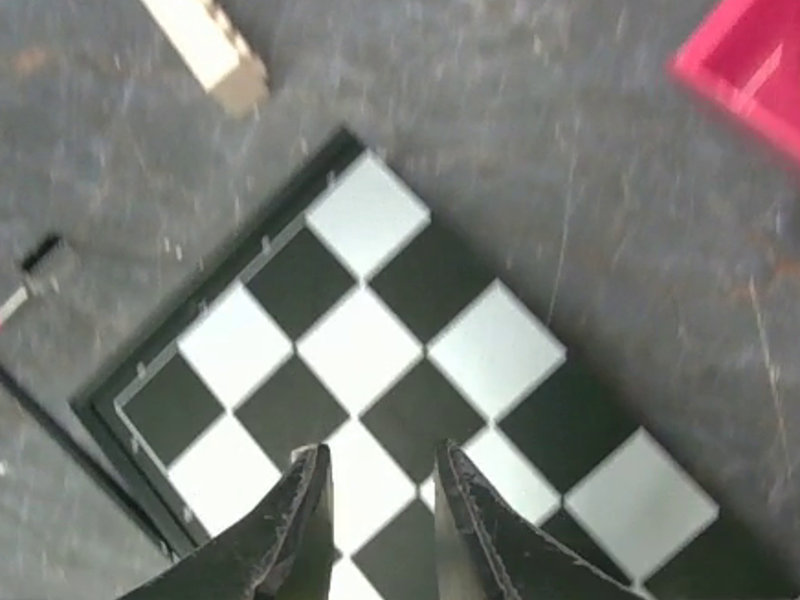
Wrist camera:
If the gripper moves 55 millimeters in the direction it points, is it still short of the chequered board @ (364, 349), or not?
yes

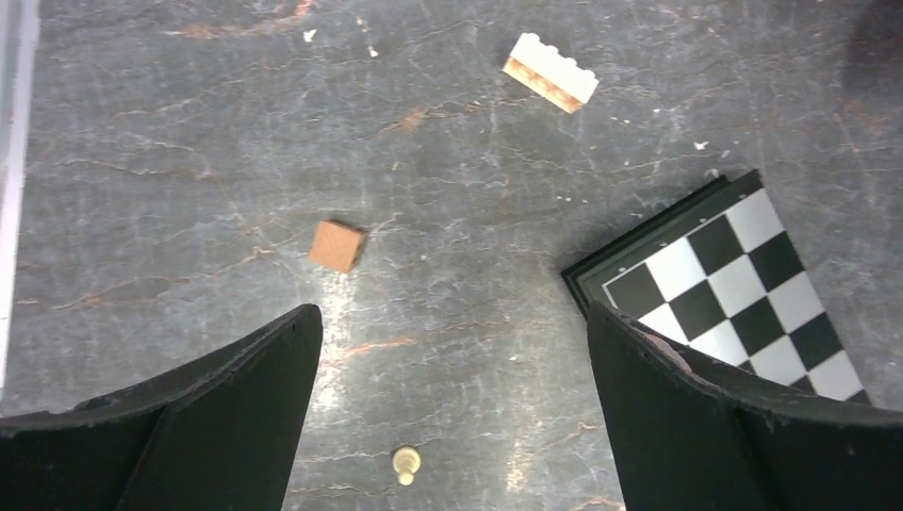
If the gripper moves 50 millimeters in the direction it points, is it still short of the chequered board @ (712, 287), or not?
yes

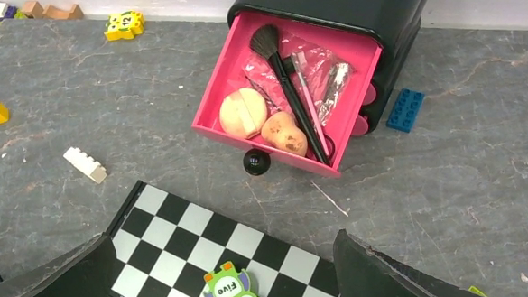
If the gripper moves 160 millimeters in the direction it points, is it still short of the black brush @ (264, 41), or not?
yes

